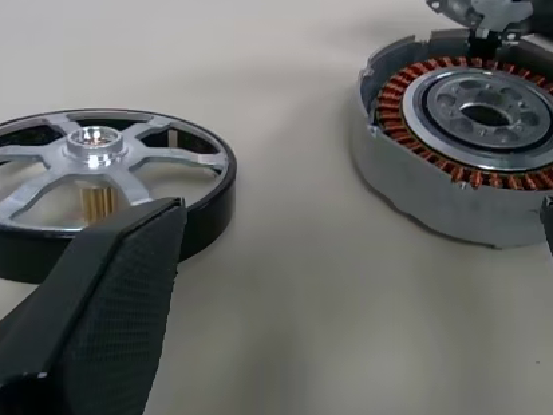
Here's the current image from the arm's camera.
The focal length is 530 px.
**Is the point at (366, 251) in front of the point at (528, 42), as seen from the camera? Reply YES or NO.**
YES

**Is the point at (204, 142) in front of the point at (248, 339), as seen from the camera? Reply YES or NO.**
NO

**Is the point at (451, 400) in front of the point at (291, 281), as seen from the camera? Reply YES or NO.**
YES

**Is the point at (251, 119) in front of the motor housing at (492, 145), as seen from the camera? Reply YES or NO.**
NO

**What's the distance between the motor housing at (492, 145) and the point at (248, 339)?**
about 9.7 centimeters

